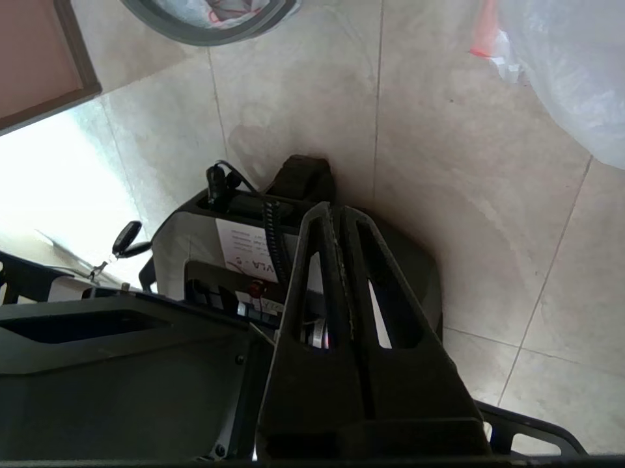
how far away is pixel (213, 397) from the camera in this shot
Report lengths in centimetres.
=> 40.1cm
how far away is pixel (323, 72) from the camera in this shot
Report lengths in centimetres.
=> 65.1cm
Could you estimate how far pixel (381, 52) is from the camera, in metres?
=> 0.598m
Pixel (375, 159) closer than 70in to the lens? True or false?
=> True
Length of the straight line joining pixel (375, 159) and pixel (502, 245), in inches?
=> 9.9in
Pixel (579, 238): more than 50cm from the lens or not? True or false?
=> True
